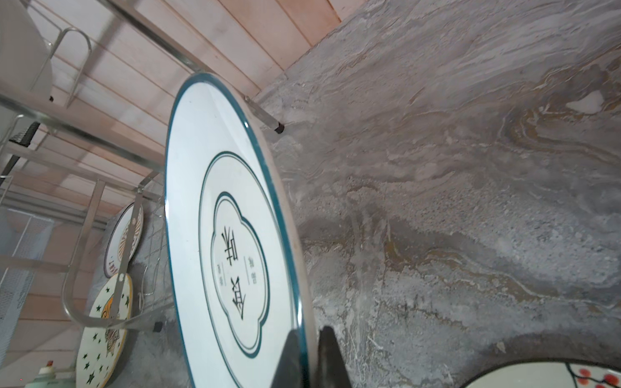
**Estimate the distance between the camera and the surface at 235,292. Reply in plain English.**
Estimated at 165 millimetres.

**Estimate the distance between the camera and the surface at 172,26. Reply in plain English.**
Estimated at 469 millimetres.

**Estimate the distance between the camera and the surface at 280,42. Reply in plain English.**
Estimated at 508 millimetres.

**Estimate the distance between the camera and the surface at 270,254. Reply in plain English.**
Estimated at 123 millimetres.

**Estimate the distance between the camera and the surface at 493,350. Reply in plain English.**
Estimated at 216 millimetres.

